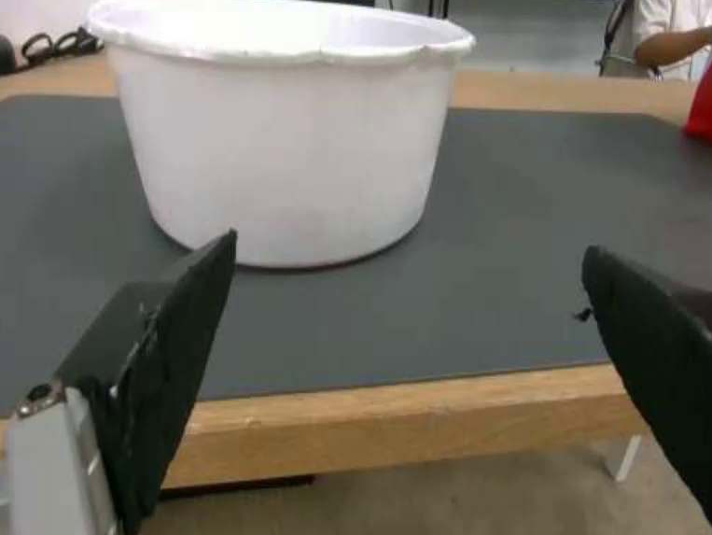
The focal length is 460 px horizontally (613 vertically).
Operator: How much is the distance from the spot at (580, 360) to the spot at (127, 515) in m? Leave out the unit.
Robot: 0.199
Operator: Depth reading at the spot at (554, 178) in m? Leave out the unit.
Robot: 0.394
Operator: Looking at this photo, what's the depth of the spot at (317, 254) in m? Leave out the unit.
Robot: 0.260
Operator: Roughly how far is the spot at (554, 178) from the spot at (281, 26) in the actual scene in m? Leave out the unit.
Robot: 0.259
Operator: distance from camera to the spot at (580, 360) in m? Leave out the unit.
Robot: 0.214
